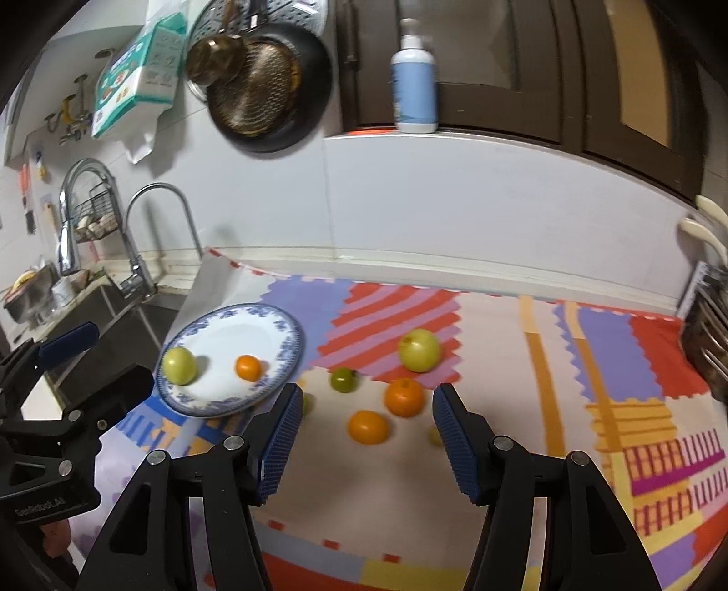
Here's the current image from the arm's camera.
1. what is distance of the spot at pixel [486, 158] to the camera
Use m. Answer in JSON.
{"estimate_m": 0.317}
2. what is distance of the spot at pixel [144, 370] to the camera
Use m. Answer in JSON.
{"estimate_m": 0.096}
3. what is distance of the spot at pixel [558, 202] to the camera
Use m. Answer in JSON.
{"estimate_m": 0.318}
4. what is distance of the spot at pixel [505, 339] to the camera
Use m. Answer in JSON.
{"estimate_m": 0.353}
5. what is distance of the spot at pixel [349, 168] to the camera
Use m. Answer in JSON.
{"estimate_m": 0.377}
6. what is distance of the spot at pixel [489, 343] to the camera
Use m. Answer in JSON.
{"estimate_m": 0.350}
